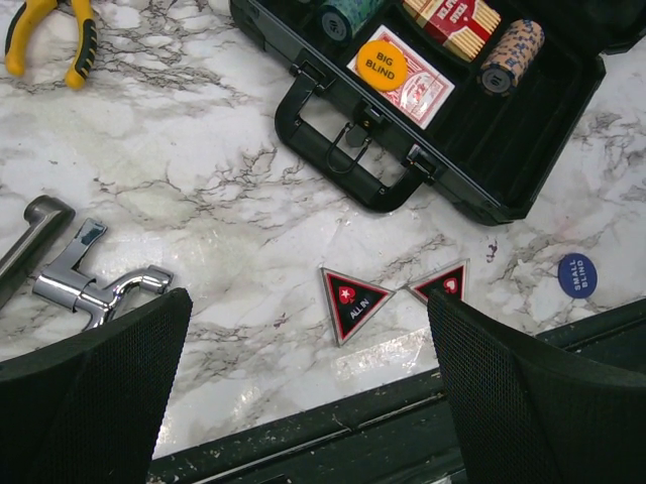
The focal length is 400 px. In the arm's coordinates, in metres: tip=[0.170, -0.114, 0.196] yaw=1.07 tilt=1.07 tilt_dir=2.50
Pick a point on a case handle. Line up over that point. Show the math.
Case handle: at (344, 170)
Where the gripper would land: (262, 307)
Error right in the picture: about 0.064 m
Error up in the picture: about 0.116 m
Picture right, in the arm's axes = (cos(yaw), sin(yaw)) = (cos(1.07), sin(1.07)) = (0.480, 0.877)
Picture up, in the arm's axes = (-sin(yaw), cos(yaw)) = (-0.877, 0.480)
Move = error right * picture right + error up * picture up = 0.064 * (0.480, 0.877) + 0.116 * (-0.877, 0.480) = (-0.071, 0.112) m
Target = tip + move = (0.170, -0.114) + (-0.071, 0.112) = (0.099, -0.002) m
Length of the move = sqrt((-0.071)^2 + 0.112^2) = 0.133 m
Already lined up (within 0.02 m)? 0.133 >= 0.02, so no
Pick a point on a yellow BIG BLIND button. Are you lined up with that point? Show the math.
Yellow BIG BLIND button: at (382, 66)
Where the gripper would land: (262, 307)
Error right in the picture: about 0.098 m
Error up in the picture: about 0.215 m
Picture right, in the arm's axes = (cos(yaw), sin(yaw)) = (cos(1.07), sin(1.07)) = (0.480, 0.877)
Picture up, in the arm's axes = (-sin(yaw), cos(yaw)) = (-0.877, 0.480)
Move = error right * picture right + error up * picture up = 0.098 * (0.480, 0.877) + 0.215 * (-0.877, 0.480) = (-0.142, 0.189) m
Target = tip + move = (0.170, -0.114) + (-0.142, 0.189) = (0.028, 0.075) m
Length of the move = sqrt((-0.142)^2 + 0.189^2) = 0.236 m
Lined up (within 0.02 m)? 0.236 >= 0.02, so no
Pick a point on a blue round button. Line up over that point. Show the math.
Blue round button: at (577, 272)
Where the gripper would land: (262, 307)
Error right in the picture: about 0.326 m
Error up in the picture: about 0.037 m
Picture right, in the arm's axes = (cos(yaw), sin(yaw)) = (cos(1.07), sin(1.07)) = (0.480, 0.877)
Picture up, in the arm's axes = (-sin(yaw), cos(yaw)) = (-0.877, 0.480)
Move = error right * picture right + error up * picture up = 0.326 * (0.480, 0.877) + 0.037 * (-0.877, 0.480) = (0.124, 0.304) m
Target = tip + move = (0.170, -0.114) + (0.124, 0.304) = (0.294, 0.190) m
Length of the move = sqrt(0.124^2 + 0.304^2) = 0.328 m
Already lined up (within 0.02 m)? 0.328 >= 0.02, so no
